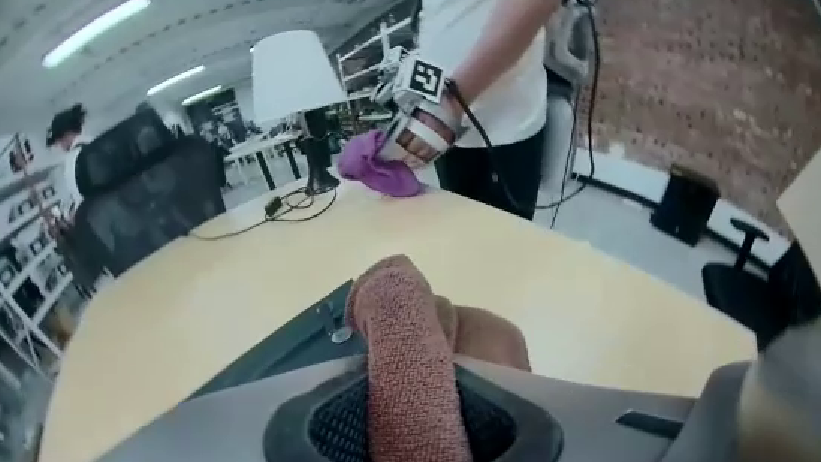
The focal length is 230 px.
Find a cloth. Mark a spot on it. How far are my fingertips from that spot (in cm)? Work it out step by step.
Where the fingertips would meet: at (421, 348), depth ≈ 11.0 cm
Cloth: at (361, 163), depth ≈ 41.1 cm
Forward = object depth - fingertip depth = 41.1 - 11.0 = 30.1 cm
Right of the fingertips ≈ -9.3 cm
Down from the fingertips ≈ -20.6 cm
Straight-line distance = √(forward² + right² + down²) = √(30.1² + (-9.3)² + (-20.6)²) = 37.6 cm
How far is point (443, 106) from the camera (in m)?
0.36
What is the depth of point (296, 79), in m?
0.39
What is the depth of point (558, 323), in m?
0.18
